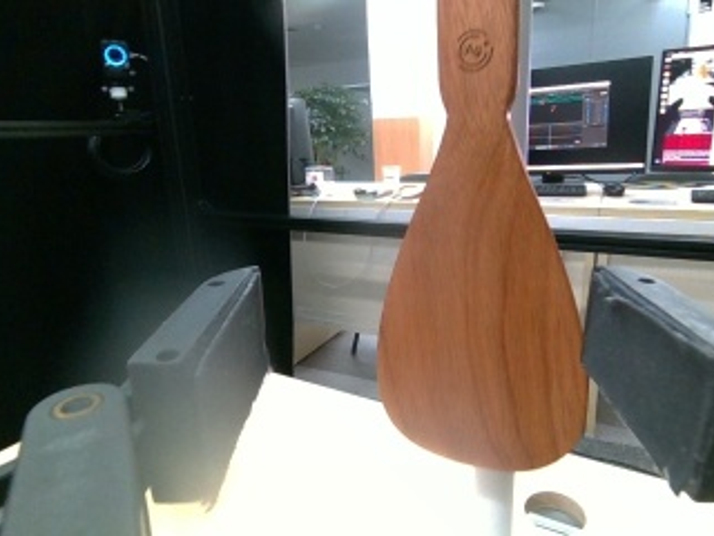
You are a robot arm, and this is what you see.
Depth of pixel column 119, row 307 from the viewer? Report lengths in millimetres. Approximately 1552 millimetres.
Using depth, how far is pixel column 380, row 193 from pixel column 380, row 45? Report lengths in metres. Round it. Estimated: 3.19 metres.
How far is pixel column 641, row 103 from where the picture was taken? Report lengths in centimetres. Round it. Looks like 148 centimetres.
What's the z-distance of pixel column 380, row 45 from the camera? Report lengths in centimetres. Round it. That's 446 centimetres.
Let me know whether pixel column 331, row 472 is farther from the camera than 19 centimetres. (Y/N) Y
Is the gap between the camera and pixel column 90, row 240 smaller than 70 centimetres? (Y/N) N
